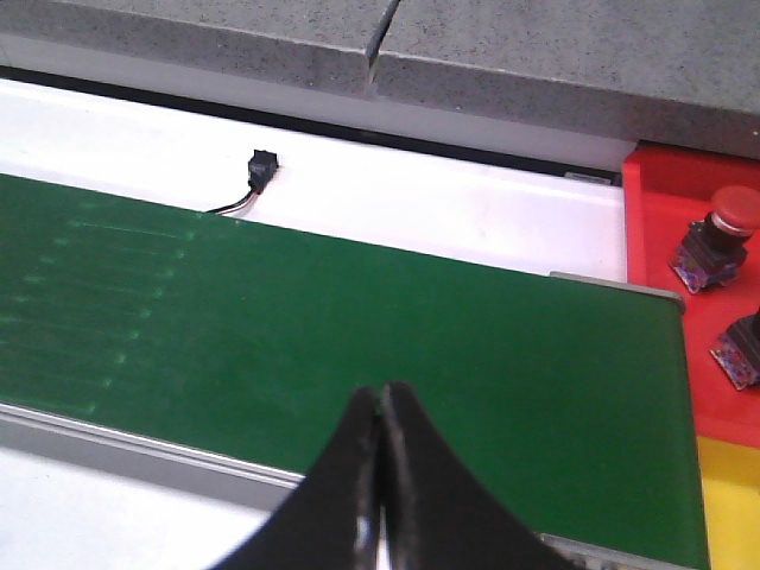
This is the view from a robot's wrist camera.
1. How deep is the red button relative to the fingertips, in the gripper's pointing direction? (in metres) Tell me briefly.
Still 0.278 meters.
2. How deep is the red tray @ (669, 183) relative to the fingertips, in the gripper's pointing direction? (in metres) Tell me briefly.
Still 0.383 meters.
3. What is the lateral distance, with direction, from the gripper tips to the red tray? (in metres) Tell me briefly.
0.234 meters to the right, roughly.
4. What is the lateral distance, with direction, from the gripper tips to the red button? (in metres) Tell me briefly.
Just about 0.227 meters to the right.
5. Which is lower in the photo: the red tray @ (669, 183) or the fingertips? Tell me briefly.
The fingertips are lower in the photo.
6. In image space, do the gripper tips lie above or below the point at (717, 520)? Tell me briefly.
In the image, the gripper tips are above the point at (717, 520).
